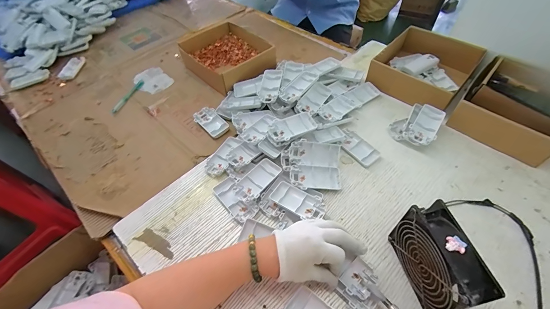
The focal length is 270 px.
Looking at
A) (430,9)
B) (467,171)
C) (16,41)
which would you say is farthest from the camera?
(430,9)

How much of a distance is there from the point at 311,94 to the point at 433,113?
0.252m

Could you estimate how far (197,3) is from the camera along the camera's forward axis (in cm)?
105.1

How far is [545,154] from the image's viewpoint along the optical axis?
47.7 centimetres

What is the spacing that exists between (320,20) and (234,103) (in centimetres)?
68.5

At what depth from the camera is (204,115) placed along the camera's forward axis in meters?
0.635

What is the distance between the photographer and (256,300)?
40.1cm

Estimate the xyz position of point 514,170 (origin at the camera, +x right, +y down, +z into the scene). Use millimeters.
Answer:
(448, 29, 505)

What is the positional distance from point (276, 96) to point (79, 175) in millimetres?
446

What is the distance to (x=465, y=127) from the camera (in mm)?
547

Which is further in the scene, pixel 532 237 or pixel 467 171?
pixel 467 171

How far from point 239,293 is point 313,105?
1.303 feet

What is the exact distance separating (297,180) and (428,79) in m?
0.425

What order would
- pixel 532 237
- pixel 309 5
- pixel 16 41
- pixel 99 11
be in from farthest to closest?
1. pixel 309 5
2. pixel 99 11
3. pixel 16 41
4. pixel 532 237

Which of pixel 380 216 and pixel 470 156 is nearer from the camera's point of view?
pixel 380 216

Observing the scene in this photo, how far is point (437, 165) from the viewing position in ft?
1.708

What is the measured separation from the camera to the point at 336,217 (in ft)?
1.554

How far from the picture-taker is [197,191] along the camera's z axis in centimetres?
52.2

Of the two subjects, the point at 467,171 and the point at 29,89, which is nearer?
the point at 467,171

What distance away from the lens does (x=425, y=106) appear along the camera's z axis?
0.556 m

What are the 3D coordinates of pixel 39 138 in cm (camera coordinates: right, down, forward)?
(-54.6, -3.7, 62.6)

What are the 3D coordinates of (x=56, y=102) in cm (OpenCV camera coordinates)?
(-56.9, -13.7, 70.2)

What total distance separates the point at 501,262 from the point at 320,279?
0.284 meters
